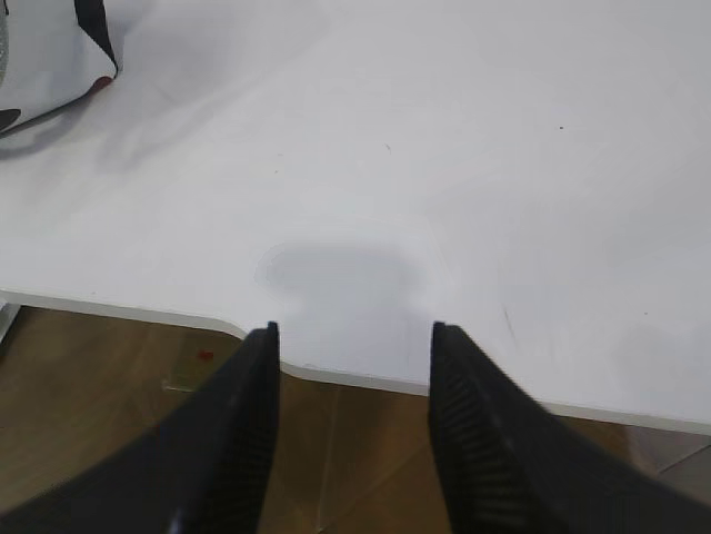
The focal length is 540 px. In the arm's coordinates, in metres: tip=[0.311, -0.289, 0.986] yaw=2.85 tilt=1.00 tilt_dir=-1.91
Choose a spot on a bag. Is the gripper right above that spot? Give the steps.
Bag: at (58, 58)
Spot straight below the gripper: (323, 500)
Offset right in the picture ≈ -0.206 m
Offset up in the picture ≈ 0.309 m
Picture right, in the arm's axes = (cos(yaw), sin(yaw)) = (cos(2.85), sin(2.85)) = (-0.958, 0.287)
Picture up, in the arm's axes = (-sin(yaw), cos(yaw)) = (-0.287, -0.958)
Move = offset right · picture right + offset up · picture up = -0.206 · (-0.958, 0.287) + 0.309 · (-0.287, -0.958) = (0.109, -0.355) m
Target = tip + move = (0.311, -0.289) + (0.109, -0.355) = (0.420, -0.644) m
Distance to move = √(0.109² + (-0.355)²) = 0.371 m
Lined up (within 0.02 m)? 0.371 ≥ 0.02, so no
